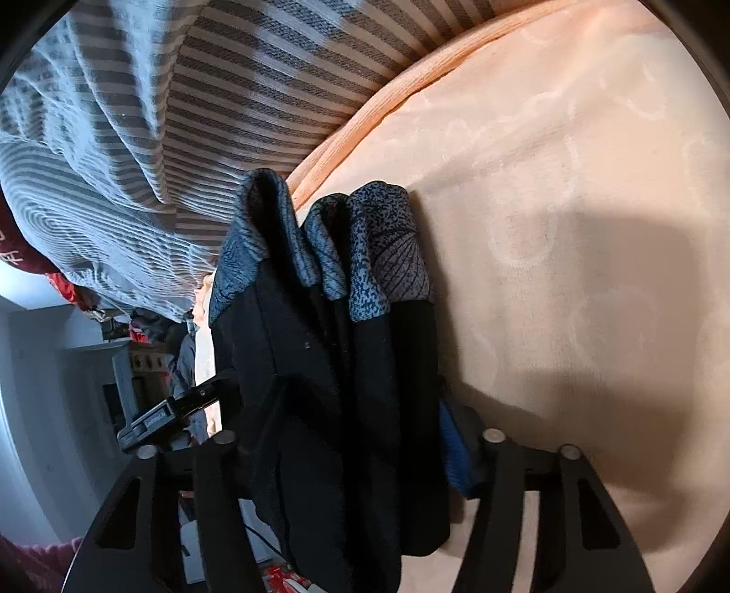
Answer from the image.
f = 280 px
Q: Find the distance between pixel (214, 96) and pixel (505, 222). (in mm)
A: approx. 166mm
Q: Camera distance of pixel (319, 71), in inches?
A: approx. 4.3in
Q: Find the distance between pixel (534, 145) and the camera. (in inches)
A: approx. 3.2in
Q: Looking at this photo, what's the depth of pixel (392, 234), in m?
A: approx. 0.111m
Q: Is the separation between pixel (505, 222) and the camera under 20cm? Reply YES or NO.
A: YES
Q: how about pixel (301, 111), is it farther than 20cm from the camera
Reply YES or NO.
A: NO
